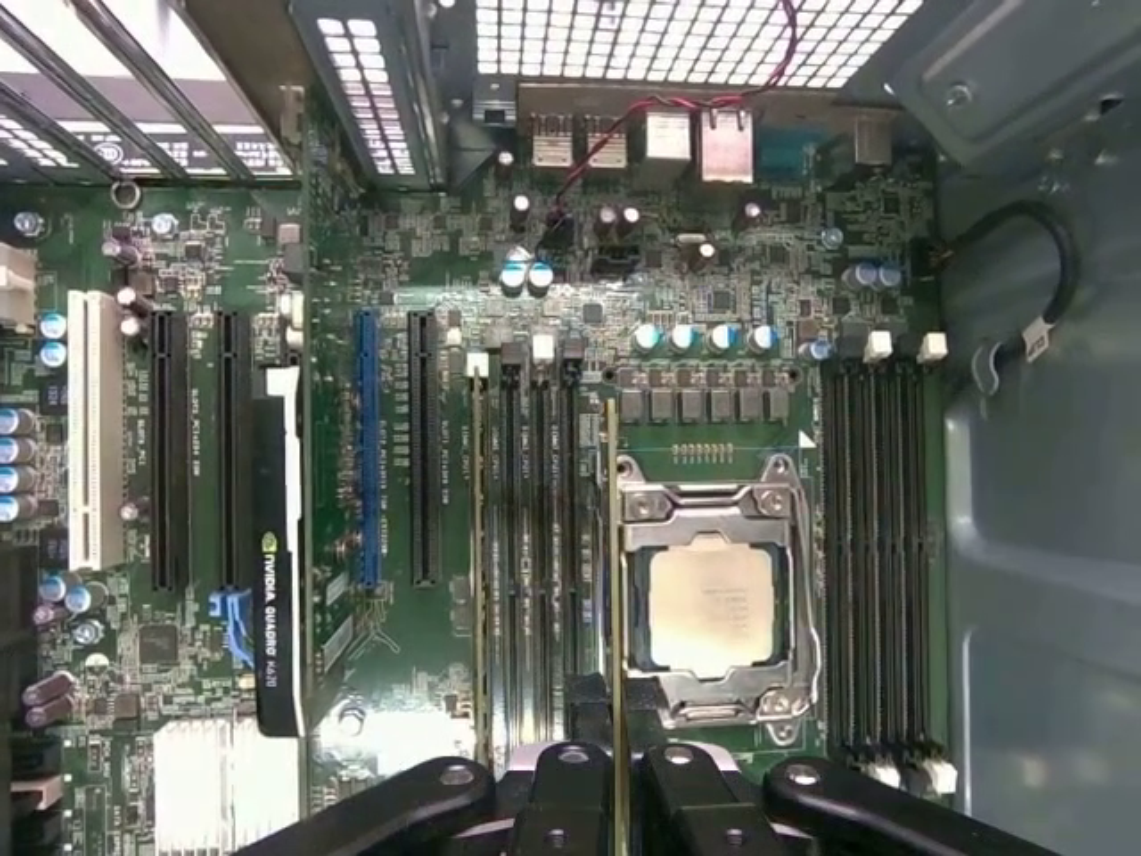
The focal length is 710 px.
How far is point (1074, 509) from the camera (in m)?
0.204
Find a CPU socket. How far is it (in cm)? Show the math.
Position in the image: (715, 553)
Edge pixels: (714, 484), (727, 723)
Apparent size = sqrt((727 - 714)^2 + (723 - 484)^2) = 239 px
Real size ≈ 8.2 cm
Distance from the camera = focal length * real size / apparent size = 710 * 8.2 / 239 = 24.4 cm
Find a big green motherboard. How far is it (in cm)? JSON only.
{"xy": [402, 468], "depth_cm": 23.6}
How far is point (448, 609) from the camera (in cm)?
23.7
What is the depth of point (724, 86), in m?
0.211
